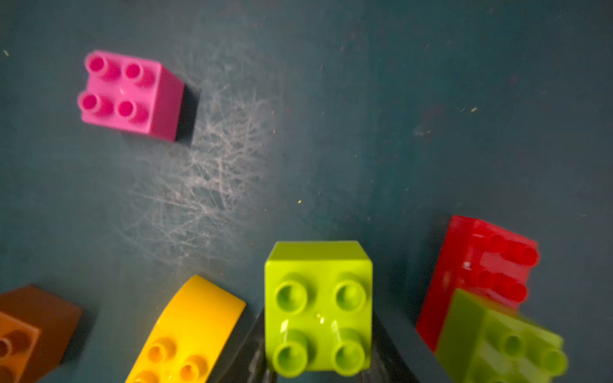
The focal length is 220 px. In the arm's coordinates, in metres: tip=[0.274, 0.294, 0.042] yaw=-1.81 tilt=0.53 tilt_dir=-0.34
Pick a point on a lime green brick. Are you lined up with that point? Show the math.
Lime green brick: pixel (318, 309)
Where the gripper would land: (312, 310)
Error right in the picture ≈ 0.000 m
Error up in the picture ≈ 0.014 m
Picture right, in the arm's axes = (cos(yaw), sin(yaw)) = (cos(-1.81), sin(-1.81)) = (-0.237, -0.972)
Picture up, in the arm's axes = (-sin(yaw), cos(yaw)) = (0.972, -0.237)
Move = error right × picture right + error up × picture up = 0.000 × (-0.237, -0.972) + 0.014 × (0.972, -0.237) = (0.014, -0.003) m
Goal = tip + move = (0.274, 0.294) + (0.014, -0.003) = (0.288, 0.291) m
Distance to move = √(0.014² + (-0.003)²) = 0.014 m
Lined up (within 0.02 m)? 0.014 < 0.02, so yes
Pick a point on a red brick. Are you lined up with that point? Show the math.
Red brick: pixel (481, 265)
Where the gripper would land: (312, 310)
Error right in the picture ≈ 0.080 m
Error up in the picture ≈ 0.017 m
Picture right, in the arm's axes = (cos(yaw), sin(yaw)) = (cos(-1.81), sin(-1.81)) = (-0.237, -0.972)
Picture up, in the arm's axes = (-sin(yaw), cos(yaw)) = (0.972, -0.237)
Move = error right × picture right + error up × picture up = 0.080 × (-0.237, -0.972) + 0.017 × (0.972, -0.237) = (-0.002, -0.082) m
Goal = tip + move = (0.274, 0.294) + (-0.002, -0.082) = (0.272, 0.212) m
Distance to move = √((-0.002)² + (-0.082)²) = 0.082 m
Lined up (within 0.02 m)? 0.082 ≥ 0.02, so no
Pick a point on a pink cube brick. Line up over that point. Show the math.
Pink cube brick: pixel (129, 94)
Where the gripper would land: (312, 310)
Error right in the picture ≈ -0.087 m
Error up in the picture ≈ 0.091 m
Picture right, in the arm's axes = (cos(yaw), sin(yaw)) = (cos(-1.81), sin(-1.81)) = (-0.237, -0.972)
Picture up, in the arm's axes = (-sin(yaw), cos(yaw)) = (0.972, -0.237)
Move = error right × picture right + error up × picture up = -0.087 × (-0.237, -0.972) + 0.091 × (0.972, -0.237) = (0.109, 0.063) m
Goal = tip + move = (0.274, 0.294) + (0.109, 0.063) = (0.383, 0.357) m
Distance to move = √(0.109² + 0.063²) = 0.126 m
Already lined up (within 0.02 m)? 0.126 ≥ 0.02, so no
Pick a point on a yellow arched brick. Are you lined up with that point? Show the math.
Yellow arched brick: pixel (195, 327)
Where the gripper would land: (312, 310)
Error right in the picture ≈ -0.055 m
Error up in the picture ≈ -0.011 m
Picture right, in the arm's axes = (cos(yaw), sin(yaw)) = (cos(-1.81), sin(-1.81)) = (-0.237, -0.972)
Picture up, in the arm's axes = (-sin(yaw), cos(yaw)) = (0.972, -0.237)
Move = error right × picture right + error up × picture up = -0.055 × (-0.237, -0.972) + (-0.011) × (0.972, -0.237) = (0.002, 0.056) m
Goal = tip + move = (0.274, 0.294) + (0.002, 0.056) = (0.276, 0.350) m
Distance to move = √(0.002² + 0.056²) = 0.056 m
Lined up (within 0.02 m)? 0.056 ≥ 0.02, so no
